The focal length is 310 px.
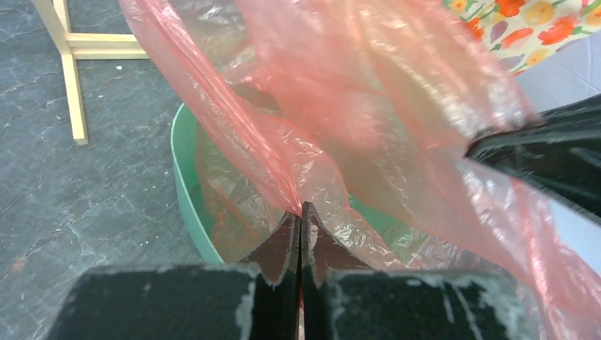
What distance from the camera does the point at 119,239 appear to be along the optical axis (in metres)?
0.403

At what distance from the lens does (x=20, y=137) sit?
390 mm

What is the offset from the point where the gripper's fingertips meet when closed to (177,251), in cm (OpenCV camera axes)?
(-17.7, 9.4, 27.8)

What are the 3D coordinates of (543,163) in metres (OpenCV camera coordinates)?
(0.105, -0.003, 0.133)

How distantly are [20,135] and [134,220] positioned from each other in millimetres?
177

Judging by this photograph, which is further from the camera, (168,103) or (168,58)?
(168,103)

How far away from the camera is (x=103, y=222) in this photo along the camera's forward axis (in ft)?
1.317

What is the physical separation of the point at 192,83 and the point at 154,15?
3.1cm

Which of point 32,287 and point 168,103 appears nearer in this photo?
point 32,287

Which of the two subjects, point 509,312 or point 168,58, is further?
point 168,58

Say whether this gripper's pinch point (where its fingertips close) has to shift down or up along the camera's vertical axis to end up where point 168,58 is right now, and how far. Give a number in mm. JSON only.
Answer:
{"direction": "up", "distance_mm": 66}

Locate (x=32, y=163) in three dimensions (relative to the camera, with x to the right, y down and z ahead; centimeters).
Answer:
(-34.9, -0.9, 38.8)

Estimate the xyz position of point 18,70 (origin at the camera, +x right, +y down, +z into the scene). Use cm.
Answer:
(-38.6, -13.6, 40.9)

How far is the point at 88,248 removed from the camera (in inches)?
15.24

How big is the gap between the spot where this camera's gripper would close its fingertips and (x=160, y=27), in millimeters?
100

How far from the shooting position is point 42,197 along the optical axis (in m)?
0.382

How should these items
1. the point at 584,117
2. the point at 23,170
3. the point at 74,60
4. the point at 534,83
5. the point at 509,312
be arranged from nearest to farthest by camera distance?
the point at 509,312
the point at 584,117
the point at 23,170
the point at 74,60
the point at 534,83

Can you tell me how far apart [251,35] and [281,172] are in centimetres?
7.9

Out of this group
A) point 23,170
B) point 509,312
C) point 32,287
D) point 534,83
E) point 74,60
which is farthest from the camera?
point 534,83

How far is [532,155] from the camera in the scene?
0.432 feet

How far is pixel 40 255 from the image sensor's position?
36.7 centimetres

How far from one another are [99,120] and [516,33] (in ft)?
1.917

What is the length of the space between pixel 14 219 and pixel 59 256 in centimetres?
6.7

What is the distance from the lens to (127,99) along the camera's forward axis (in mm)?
455

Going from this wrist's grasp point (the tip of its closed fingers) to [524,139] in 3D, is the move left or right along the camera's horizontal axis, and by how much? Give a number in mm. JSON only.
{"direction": "right", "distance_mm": 95}

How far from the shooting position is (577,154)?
0.124m

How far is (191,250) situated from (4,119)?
0.290m
